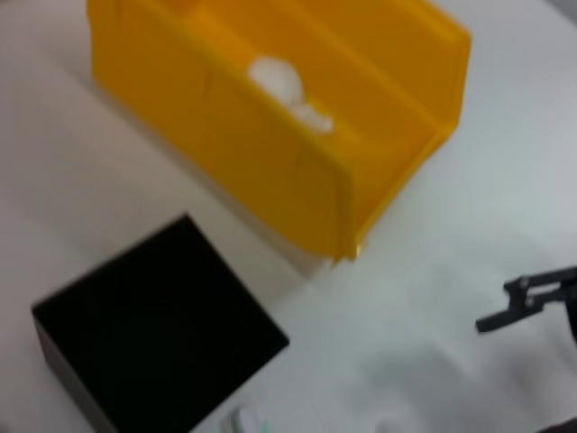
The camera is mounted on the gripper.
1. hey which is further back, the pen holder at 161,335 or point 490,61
point 490,61
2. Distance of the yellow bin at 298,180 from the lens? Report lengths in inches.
11.8
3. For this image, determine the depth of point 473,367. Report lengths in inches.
14.8
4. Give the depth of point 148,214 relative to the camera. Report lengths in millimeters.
349
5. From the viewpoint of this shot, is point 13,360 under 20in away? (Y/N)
Y
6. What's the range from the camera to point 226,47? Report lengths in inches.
16.5
